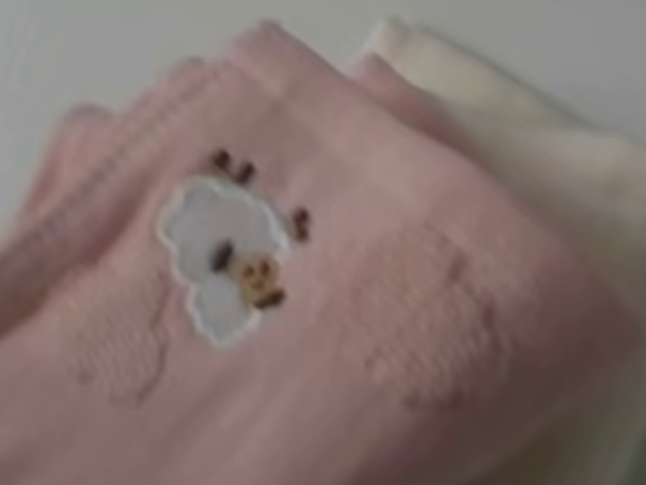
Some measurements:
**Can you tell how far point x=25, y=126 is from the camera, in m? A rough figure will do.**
0.34 m.

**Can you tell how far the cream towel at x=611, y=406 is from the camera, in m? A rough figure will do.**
0.25 m.

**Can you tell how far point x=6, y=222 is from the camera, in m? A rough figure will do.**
0.34 m.

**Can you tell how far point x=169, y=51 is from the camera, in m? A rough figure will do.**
0.33 m.

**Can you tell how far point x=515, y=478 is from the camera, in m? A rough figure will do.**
0.25 m.

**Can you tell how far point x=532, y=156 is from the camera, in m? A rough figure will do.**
0.27 m.

